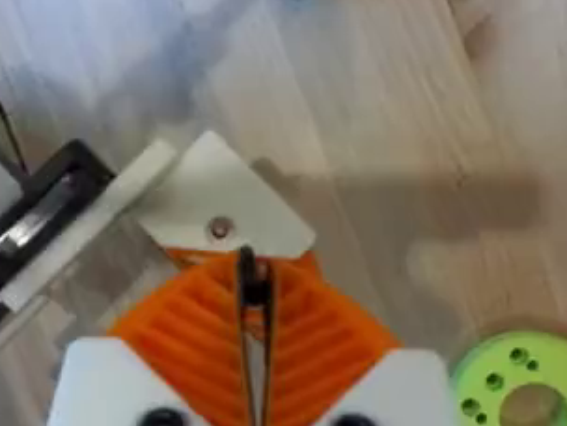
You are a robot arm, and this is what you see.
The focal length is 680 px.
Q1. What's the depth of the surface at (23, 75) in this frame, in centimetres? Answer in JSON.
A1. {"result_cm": 39.8}

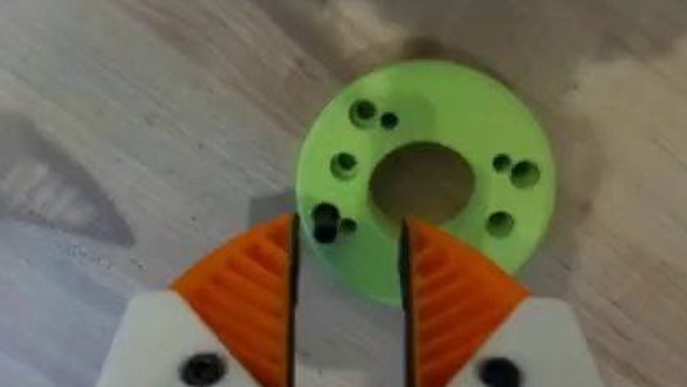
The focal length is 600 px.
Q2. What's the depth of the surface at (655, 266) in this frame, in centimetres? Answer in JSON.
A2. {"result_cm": 22.6}

